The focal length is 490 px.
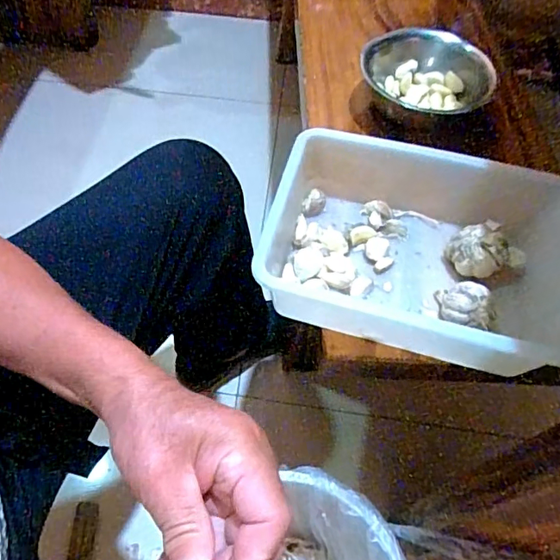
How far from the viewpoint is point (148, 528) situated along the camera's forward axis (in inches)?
27.90

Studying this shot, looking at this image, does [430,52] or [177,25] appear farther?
[177,25]

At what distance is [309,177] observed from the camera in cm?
53.8

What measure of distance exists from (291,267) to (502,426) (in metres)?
0.501

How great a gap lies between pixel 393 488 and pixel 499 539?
15.5 centimetres

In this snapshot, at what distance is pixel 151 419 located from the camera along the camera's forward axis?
0.805 ft

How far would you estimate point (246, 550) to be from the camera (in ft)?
0.712

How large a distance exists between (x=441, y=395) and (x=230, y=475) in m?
0.653

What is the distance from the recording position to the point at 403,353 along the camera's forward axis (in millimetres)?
459

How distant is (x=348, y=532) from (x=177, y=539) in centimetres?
35.0

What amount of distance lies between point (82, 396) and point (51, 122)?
121.9 centimetres

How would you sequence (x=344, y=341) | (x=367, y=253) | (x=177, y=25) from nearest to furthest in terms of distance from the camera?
(x=344, y=341), (x=367, y=253), (x=177, y=25)

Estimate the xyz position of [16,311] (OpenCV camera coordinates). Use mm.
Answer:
(-169, 20, 300)

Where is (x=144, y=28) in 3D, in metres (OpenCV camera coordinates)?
(-0.416, -0.766, 1.463)

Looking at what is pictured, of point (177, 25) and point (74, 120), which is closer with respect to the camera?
point (74, 120)

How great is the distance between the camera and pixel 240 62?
1.413 metres

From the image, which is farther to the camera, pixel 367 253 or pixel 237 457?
pixel 367 253

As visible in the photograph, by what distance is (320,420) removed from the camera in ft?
2.828

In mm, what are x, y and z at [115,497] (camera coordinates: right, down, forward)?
(-245, 323, 708)

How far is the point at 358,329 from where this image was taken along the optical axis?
453 millimetres

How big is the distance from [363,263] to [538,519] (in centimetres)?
50.5

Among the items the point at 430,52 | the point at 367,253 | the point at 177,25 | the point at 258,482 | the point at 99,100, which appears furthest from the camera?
the point at 177,25

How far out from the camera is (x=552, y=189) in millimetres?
484
